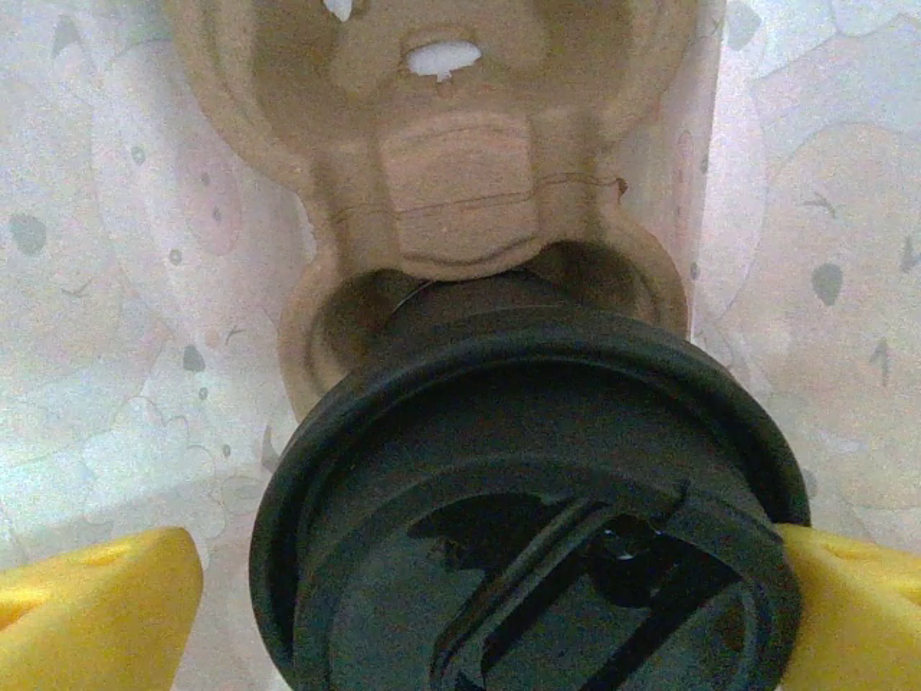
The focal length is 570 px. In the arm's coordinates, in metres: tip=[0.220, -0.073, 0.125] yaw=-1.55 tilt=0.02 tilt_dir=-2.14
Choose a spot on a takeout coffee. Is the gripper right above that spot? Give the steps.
Takeout coffee: pixel (533, 491)
Where the gripper would land: (470, 555)
Error right in the image ≈ 0.008 m
Error up in the image ≈ 0.026 m
Image right, in the arm's axes = (cos(yaw), sin(yaw)) = (cos(-1.55), sin(-1.55)) = (0.021, -1.000)
Image up, in the arm's axes = (-sin(yaw), cos(yaw)) = (1.000, 0.021)
Move = error right × image right + error up × image up = 0.008 × (0.021, -1.000) + 0.026 × (1.000, 0.021) = (0.026, -0.007) m
Goal = tip + move = (0.220, -0.073) + (0.026, -0.007) = (0.246, -0.080) m
Distance to move = √(0.026² + (-0.007)²) = 0.027 m
Lined up (within 0.02 m)? 0.027 ≥ 0.02, so no
